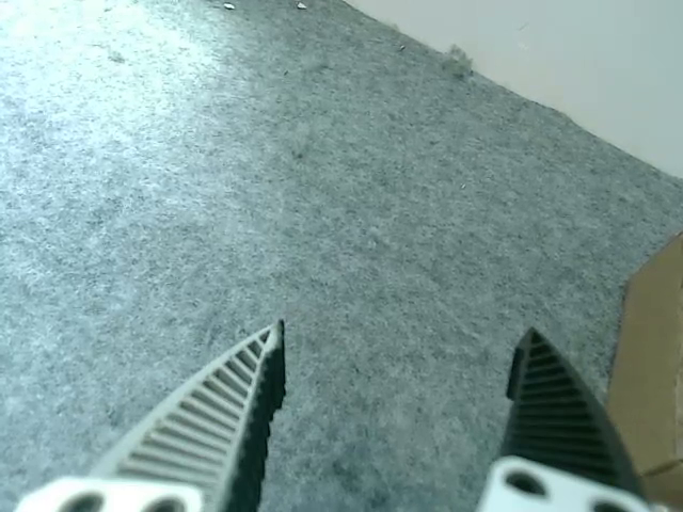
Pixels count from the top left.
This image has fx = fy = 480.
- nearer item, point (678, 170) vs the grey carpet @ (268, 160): The grey carpet @ (268, 160)
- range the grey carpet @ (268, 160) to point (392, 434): 18 cm
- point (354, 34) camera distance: 45 cm
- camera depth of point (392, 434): 21 cm
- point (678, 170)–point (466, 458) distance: 36 cm
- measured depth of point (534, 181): 37 cm
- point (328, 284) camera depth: 26 cm
